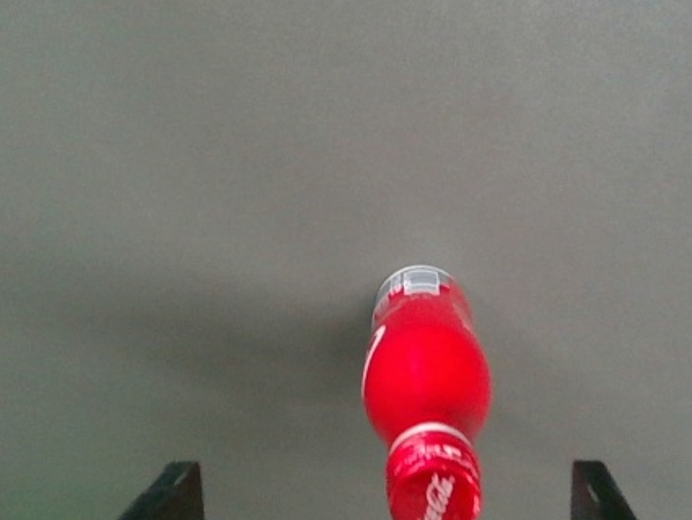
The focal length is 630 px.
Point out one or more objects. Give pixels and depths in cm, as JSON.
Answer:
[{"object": "bottle", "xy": [427, 408], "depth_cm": 19.0}]

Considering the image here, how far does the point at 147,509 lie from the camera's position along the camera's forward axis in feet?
0.409

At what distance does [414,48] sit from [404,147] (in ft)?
0.166

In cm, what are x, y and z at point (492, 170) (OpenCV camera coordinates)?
(7.8, -4.8, 32.6)

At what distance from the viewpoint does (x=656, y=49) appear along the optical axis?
307mm

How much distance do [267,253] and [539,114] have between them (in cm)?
16.2

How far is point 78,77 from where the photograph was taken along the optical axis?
0.334 meters

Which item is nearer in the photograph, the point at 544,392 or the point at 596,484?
the point at 596,484

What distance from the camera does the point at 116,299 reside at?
1.170ft

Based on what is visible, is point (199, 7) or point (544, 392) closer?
point (199, 7)

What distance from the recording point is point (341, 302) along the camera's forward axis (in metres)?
0.347

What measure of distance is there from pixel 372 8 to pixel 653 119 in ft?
0.518

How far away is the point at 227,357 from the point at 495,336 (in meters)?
0.150

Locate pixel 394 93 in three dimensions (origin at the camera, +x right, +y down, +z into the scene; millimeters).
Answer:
(26, -86, 323)

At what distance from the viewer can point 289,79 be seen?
326 millimetres

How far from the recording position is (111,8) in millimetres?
326

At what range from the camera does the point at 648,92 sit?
0.312 metres
